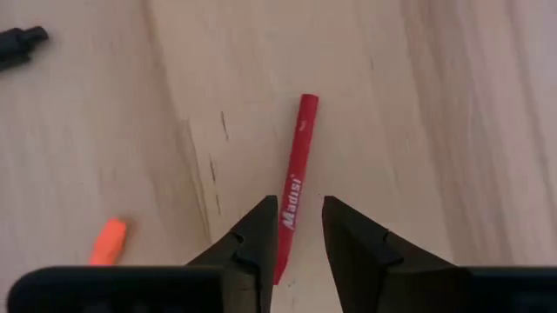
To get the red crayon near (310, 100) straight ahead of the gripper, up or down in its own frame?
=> up
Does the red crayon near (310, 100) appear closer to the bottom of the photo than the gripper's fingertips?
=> no
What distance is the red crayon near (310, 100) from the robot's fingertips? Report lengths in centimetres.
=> 5 cm
